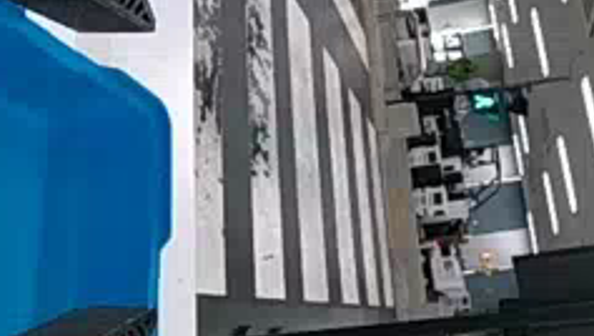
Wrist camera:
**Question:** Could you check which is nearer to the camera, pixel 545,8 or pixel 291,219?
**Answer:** Looking at pixel 545,8 and pixel 291,219, what sits nearer the lens is pixel 291,219.

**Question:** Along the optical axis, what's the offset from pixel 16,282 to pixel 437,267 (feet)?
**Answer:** The front-to-back separation from pixel 16,282 back to pixel 437,267 is 19.8 feet.

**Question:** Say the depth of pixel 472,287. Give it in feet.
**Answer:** Pixel 472,287 lies at roughly 20.4 feet from the camera.

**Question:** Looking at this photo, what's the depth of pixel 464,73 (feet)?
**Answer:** From the lens, pixel 464,73 is about 20.7 feet away.

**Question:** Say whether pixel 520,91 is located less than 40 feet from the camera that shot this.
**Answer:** yes

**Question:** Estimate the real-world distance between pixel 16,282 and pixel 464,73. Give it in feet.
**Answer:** Straight-line distance, pixel 16,282 to pixel 464,73: 21.0 feet.

